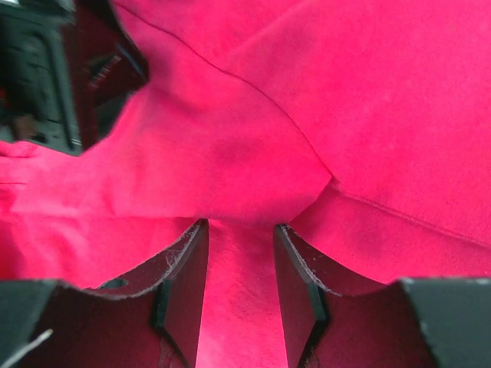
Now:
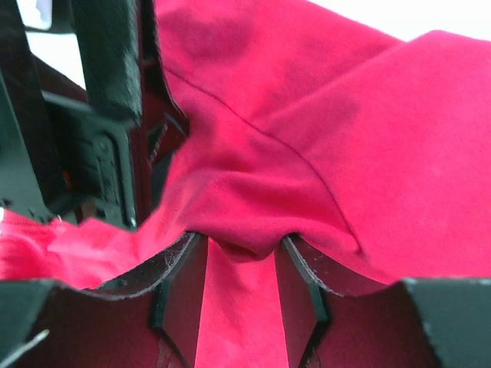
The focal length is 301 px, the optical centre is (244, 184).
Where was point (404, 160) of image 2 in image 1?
[360, 88]
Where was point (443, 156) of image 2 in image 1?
[397, 81]
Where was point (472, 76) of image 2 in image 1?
[425, 0]
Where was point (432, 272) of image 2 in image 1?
[387, 198]
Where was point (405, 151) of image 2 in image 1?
[361, 78]
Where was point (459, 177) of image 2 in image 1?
[412, 102]
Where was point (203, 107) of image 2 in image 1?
[162, 47]
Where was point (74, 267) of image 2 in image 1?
[35, 224]
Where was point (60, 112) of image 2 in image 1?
moved
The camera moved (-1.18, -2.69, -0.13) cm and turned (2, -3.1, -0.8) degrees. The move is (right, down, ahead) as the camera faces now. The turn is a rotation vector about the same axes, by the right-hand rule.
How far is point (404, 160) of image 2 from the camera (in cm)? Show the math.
Match in image 1: (360, 88)
Lens distortion: small
Corrected for the turn = (360, 88) rotated by (-2, 3.1, 0.8) degrees = (379, 99)
Shift in y = 99 − 160 = -61 px
Pixels from centre = 99 − 184 = -85 px
Depth = (focal length × move down − pixels from centre × move ahead) / shift = (301 × (-2.69) − (-85) × (-0.13)) / (-61) = (-809.69 − 11.05) / (-61) = -820.74 / (-61) = 13.5 cm
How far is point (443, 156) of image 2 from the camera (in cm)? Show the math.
Match in image 1: (397, 81)
Lens distortion: small
Corrected for the turn = (397, 81) rotated by (-2, 3.1, 0.8) degrees = (418, 92)
Shift in y = 92 − 156 = -64 px
Pixels from centre = 92 − 184 = -92 px
Depth = (focal length × move down − pixels from centre × move ahead) / shift = (301 × (-2.69) − (-92) × (-0.13)) / (-64) = (-809.69 − 11.96) / (-64) = -821.65 / (-64) = 12.8 cm
